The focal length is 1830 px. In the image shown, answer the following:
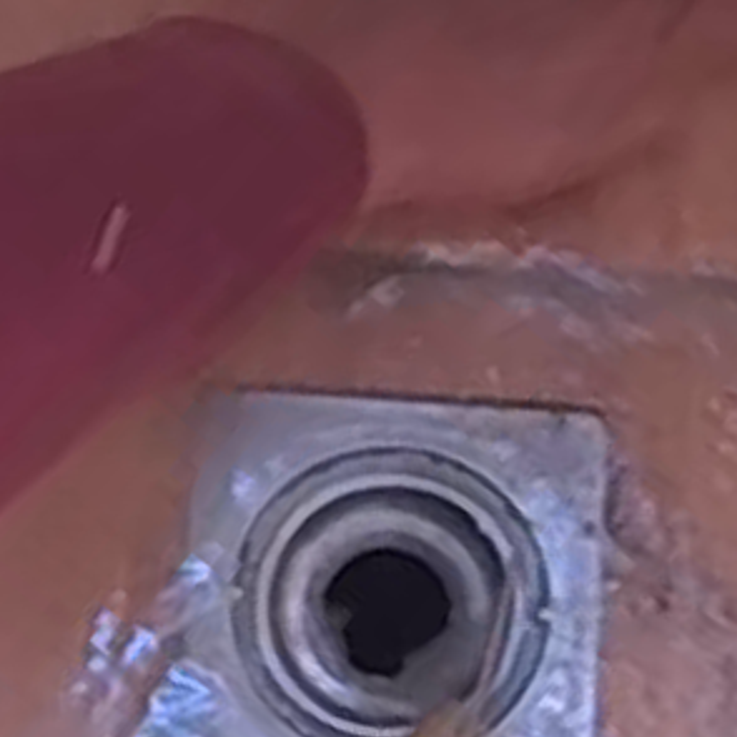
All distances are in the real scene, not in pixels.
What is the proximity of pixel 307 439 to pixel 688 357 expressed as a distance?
94 mm

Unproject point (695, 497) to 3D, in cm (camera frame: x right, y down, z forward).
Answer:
(7.7, 3.1, 43.5)

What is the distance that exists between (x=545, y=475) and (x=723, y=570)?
0.155ft

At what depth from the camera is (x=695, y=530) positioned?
0.43m

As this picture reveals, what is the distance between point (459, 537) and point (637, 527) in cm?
4.3

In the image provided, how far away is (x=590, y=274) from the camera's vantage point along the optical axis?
44.9cm

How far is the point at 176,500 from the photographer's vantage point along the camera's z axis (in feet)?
1.44

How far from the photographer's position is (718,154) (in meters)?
0.46

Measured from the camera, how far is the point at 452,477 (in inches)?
17.25

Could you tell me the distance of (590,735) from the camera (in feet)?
1.38

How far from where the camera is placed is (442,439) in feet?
1.44

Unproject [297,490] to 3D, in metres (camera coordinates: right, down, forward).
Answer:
(-0.017, 0.029, 0.435)

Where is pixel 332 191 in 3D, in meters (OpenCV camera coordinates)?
(-0.007, -0.034, 0.363)

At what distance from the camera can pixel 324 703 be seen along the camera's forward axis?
43.0 cm

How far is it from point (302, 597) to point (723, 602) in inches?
3.95

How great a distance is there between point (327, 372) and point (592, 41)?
9.8cm

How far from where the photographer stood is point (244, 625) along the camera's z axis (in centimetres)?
42.4
